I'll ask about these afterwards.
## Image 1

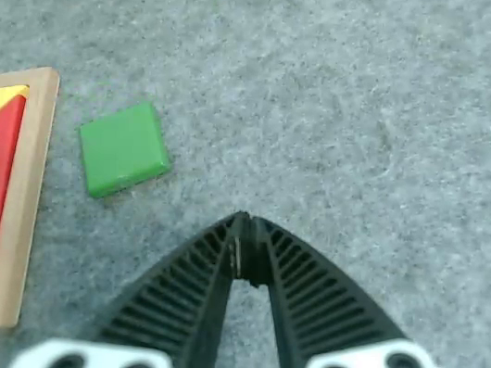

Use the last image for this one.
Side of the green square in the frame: left.
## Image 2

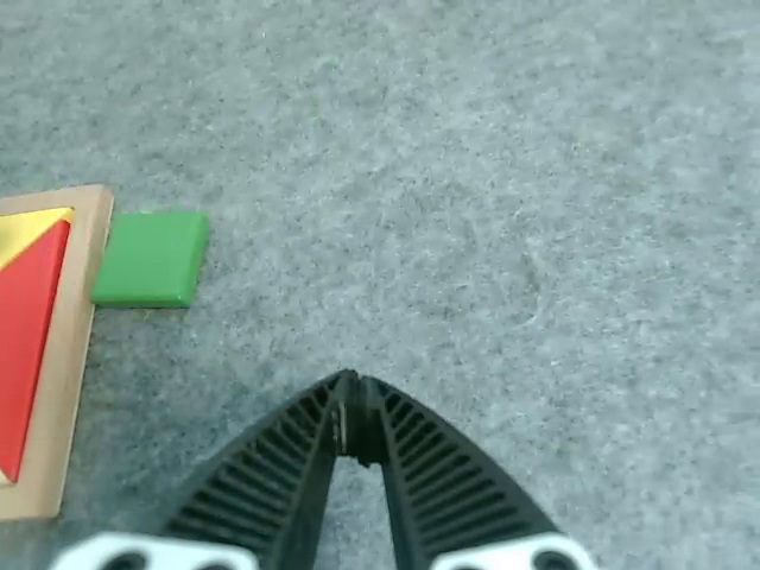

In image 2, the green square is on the left.
